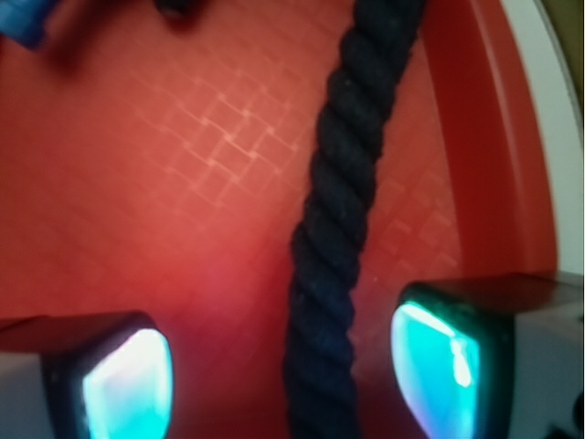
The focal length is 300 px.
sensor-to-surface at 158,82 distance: 8.4 cm.
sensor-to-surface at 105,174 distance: 8.5 cm.
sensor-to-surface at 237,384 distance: 8.8 cm.
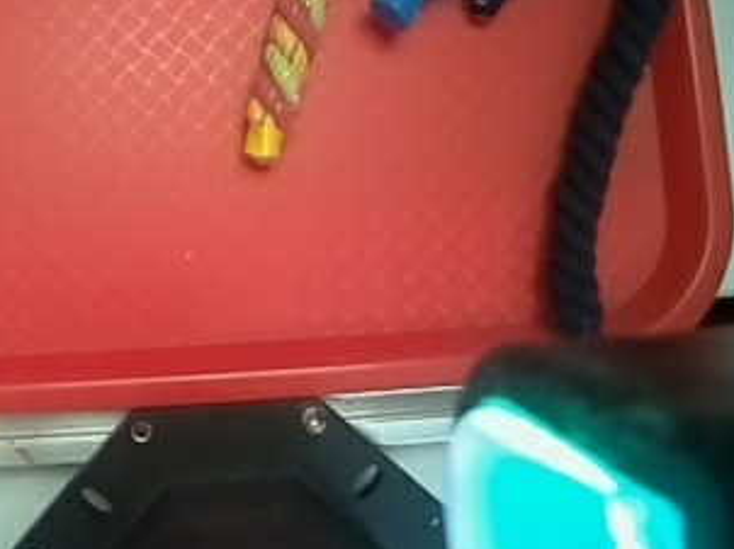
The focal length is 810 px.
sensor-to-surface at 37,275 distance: 27.6 cm.
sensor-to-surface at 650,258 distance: 33.9 cm.
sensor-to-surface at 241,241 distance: 29.6 cm.
